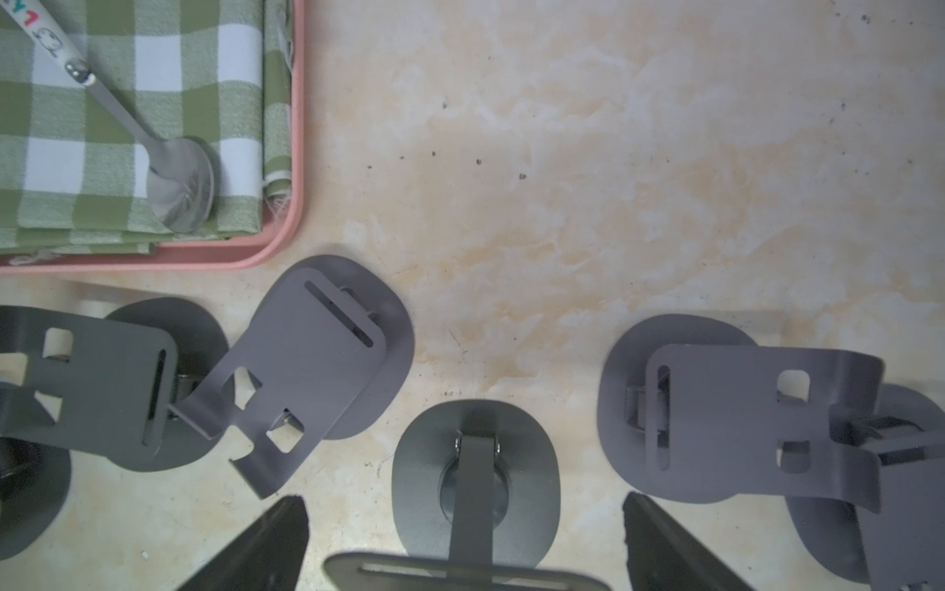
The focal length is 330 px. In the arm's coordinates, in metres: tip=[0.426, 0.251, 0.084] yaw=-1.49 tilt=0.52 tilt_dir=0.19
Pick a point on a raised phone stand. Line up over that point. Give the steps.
Raised phone stand: pixel (522, 460)
Where the gripper would land: (475, 439)
Gap right in the image ≈ 0.022 m
Gap up in the image ≈ -0.011 m
Image right, in the arm's axes = (cos(yaw), sin(yaw)) = (cos(-1.49), sin(-1.49)) = (0.081, -0.997)
Image up, in the arm's axes = (-sin(yaw), cos(yaw)) = (0.997, 0.081)
Move = gap right · image right + gap up · image up = 0.022 · (0.081, -0.997) + (-0.011) · (0.997, 0.081) = (-0.009, -0.023) m
Goal = tip + move = (0.426, 0.251) + (-0.009, -0.023) = (0.417, 0.228) m
Length of the move = √((-0.009)² + (-0.023)²) = 0.025 m
Already lined up (within 0.02 m)? 0.025 ≥ 0.02, so no
